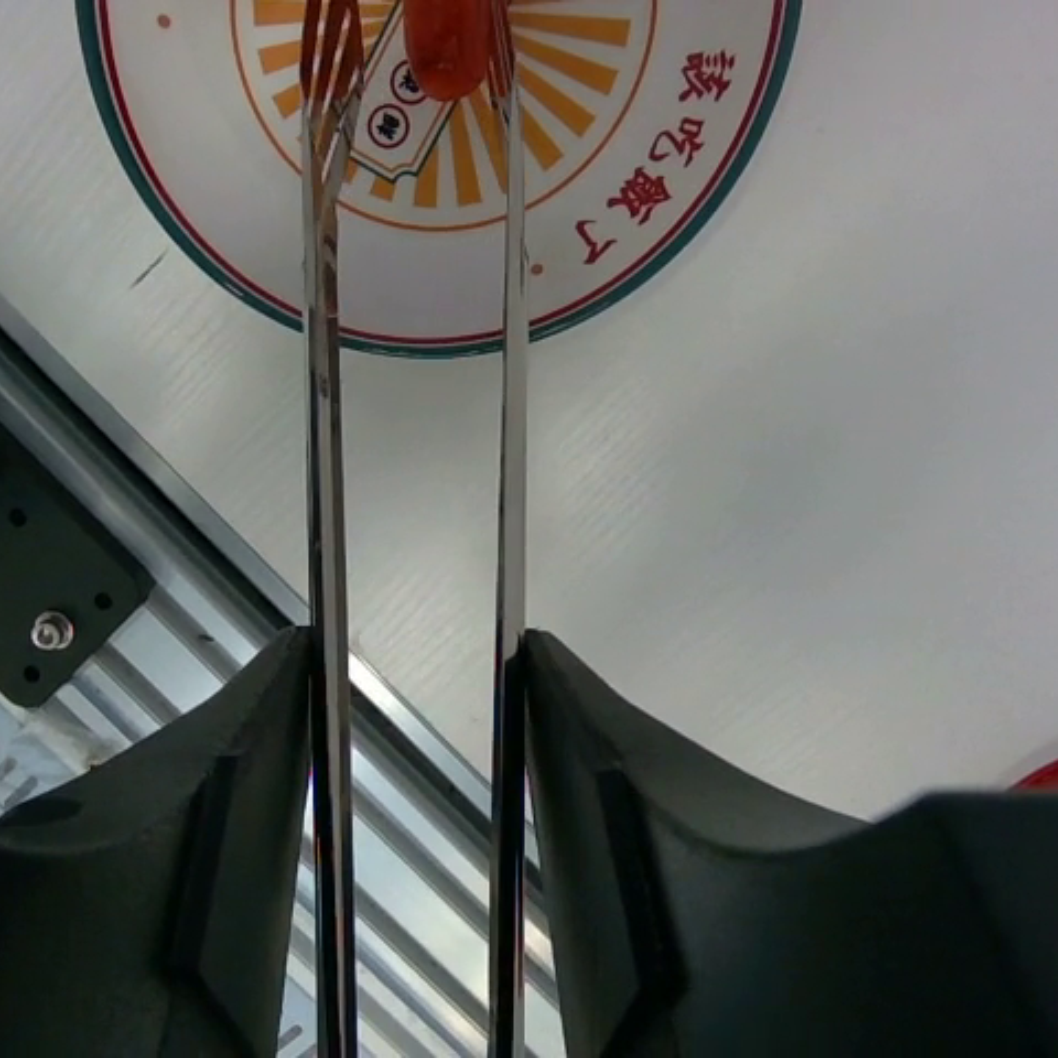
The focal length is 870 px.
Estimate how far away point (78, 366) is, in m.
0.290
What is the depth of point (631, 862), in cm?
7.1
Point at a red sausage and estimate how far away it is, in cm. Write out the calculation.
Pixel: (446, 31)
Edge pixels: (406, 50), (488, 50)
Span in pixels = 488 - 406 = 82 px
Actual span ~ 2.3 cm
Depth = focal length * actual span / span in pixels = 870 * 2.3 / 82 = 24.4 cm
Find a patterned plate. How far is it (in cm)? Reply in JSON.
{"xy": [646, 93], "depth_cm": 25.1}
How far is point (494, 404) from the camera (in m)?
0.281
